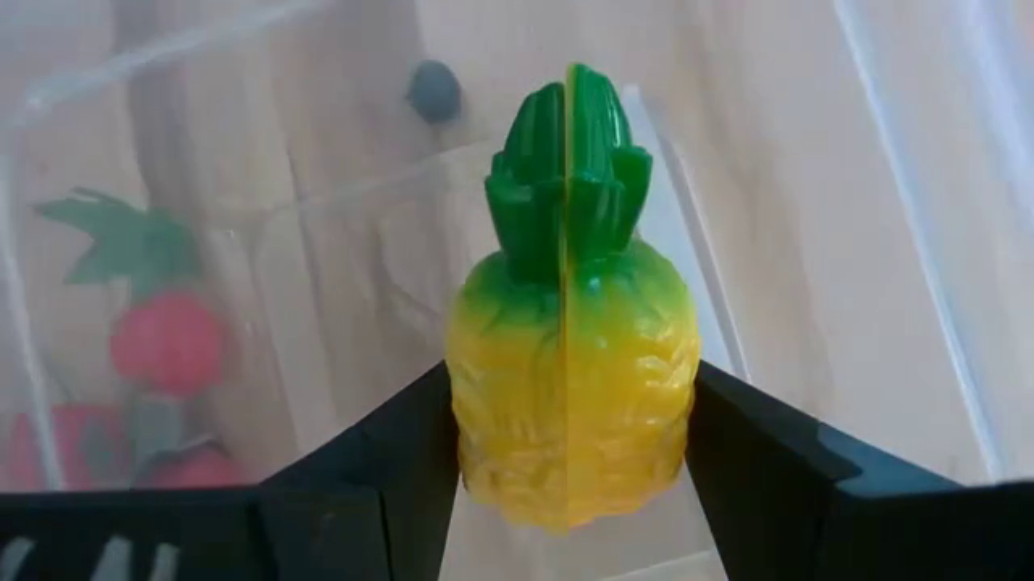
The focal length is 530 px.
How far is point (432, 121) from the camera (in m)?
0.14
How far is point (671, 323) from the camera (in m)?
0.08
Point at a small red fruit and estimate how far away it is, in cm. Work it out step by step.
Position in the image: (167, 338)
Endpoints: (153, 387), (190, 294)
Size in pixels = sqrt((190 - 153)^2 + (387 - 294)^2) = 100 px
Actual size: about 2.8 cm
Depth = focal length * actual size / size in pixels = 530 * 2.8 / 100 = 14.8 cm
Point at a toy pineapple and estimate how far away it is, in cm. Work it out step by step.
Position in the image: (572, 344)
Endpoints: (537, 93), (595, 516)
Size in pixels = sqrt((595 - 537)^2 + (516 - 93)^2) = 427 px
Actual size: about 6.7 cm
Depth = focal length * actual size / size in pixels = 530 * 6.7 / 427 = 8.3 cm
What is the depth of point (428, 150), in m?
0.14
